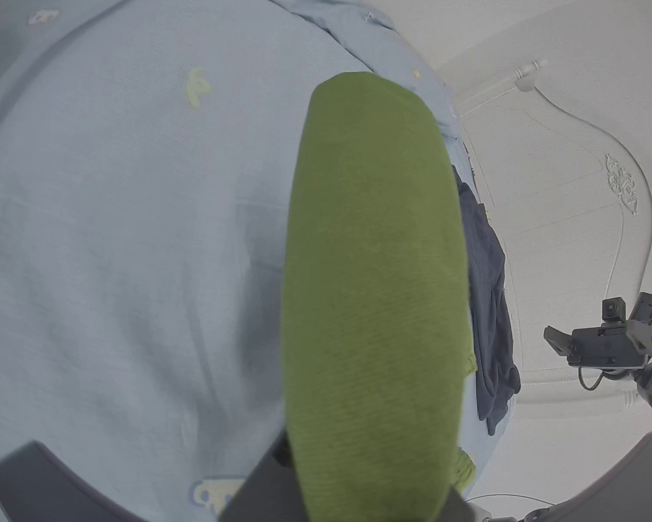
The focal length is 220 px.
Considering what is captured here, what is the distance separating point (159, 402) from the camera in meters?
0.091

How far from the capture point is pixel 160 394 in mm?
93

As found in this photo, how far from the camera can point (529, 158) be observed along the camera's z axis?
625mm

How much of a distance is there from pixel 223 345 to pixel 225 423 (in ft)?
0.155

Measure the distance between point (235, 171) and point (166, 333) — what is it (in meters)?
0.117

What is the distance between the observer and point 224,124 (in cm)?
15.4

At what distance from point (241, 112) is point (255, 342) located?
18.3 cm

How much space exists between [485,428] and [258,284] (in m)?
0.569

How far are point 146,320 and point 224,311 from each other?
0.147 ft

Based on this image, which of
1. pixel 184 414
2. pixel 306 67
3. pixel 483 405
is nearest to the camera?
pixel 184 414

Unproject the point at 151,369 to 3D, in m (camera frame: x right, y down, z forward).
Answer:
(-0.093, 0.056, 0.094)

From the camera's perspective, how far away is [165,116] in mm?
124

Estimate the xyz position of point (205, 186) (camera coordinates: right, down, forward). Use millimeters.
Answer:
(-81, -50, 137)

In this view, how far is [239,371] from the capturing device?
0.405ft

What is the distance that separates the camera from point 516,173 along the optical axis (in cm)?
66.7

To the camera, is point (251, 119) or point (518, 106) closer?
point (251, 119)

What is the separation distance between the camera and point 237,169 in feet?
0.507

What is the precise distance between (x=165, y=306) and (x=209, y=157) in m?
0.103

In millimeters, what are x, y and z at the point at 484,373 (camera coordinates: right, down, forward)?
(304, 220, 343)

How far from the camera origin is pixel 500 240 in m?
0.705

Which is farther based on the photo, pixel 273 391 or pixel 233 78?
pixel 233 78

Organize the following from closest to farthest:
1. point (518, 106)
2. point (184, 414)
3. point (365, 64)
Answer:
point (184, 414) → point (365, 64) → point (518, 106)
